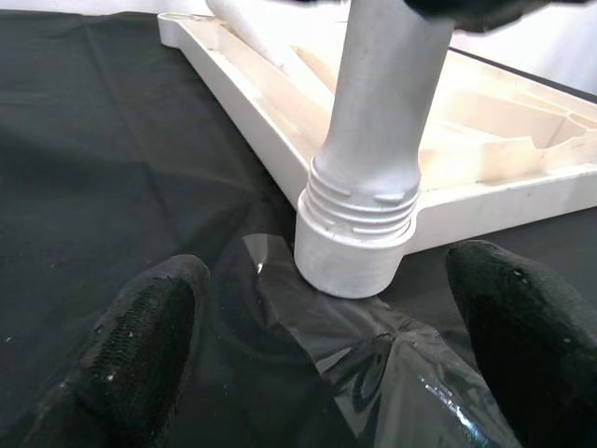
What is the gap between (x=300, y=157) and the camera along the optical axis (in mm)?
208

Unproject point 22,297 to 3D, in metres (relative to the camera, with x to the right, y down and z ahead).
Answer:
(-0.120, 0.030, 0.162)

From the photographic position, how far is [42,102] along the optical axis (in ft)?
1.025

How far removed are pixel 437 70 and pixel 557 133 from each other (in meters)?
0.238

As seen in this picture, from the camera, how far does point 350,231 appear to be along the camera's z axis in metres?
0.161

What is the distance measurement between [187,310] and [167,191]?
0.168 metres

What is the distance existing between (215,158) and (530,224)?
0.221 metres

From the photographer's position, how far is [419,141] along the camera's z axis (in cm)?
14.7

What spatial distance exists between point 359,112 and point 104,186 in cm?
17.1

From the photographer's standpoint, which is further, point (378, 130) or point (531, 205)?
point (531, 205)

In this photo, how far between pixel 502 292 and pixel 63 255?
0.189 meters

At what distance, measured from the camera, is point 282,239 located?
211 mm

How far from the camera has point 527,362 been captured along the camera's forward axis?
0.219ft

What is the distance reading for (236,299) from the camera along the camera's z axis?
17.9cm

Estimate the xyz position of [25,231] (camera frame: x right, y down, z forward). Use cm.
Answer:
(-14.2, 0.3, 19.4)

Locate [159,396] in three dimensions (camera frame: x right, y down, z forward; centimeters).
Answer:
(-2.6, 3.1, 6.9)

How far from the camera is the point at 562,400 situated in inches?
2.37

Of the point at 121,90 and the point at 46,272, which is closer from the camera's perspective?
the point at 46,272

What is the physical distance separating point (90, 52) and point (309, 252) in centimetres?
42.1

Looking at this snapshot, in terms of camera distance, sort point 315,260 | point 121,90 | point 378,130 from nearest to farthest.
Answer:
point 378,130
point 315,260
point 121,90

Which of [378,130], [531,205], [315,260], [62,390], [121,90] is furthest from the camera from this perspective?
[121,90]

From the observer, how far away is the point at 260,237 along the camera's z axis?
211mm

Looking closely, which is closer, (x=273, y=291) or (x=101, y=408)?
(x=101, y=408)
